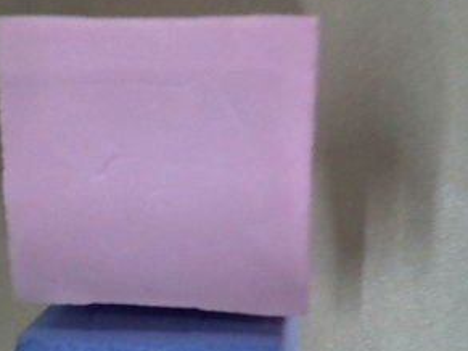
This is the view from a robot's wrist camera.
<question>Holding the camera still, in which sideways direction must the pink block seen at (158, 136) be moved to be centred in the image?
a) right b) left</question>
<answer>a) right</answer>
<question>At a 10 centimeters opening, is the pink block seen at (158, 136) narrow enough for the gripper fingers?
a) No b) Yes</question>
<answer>b) Yes</answer>
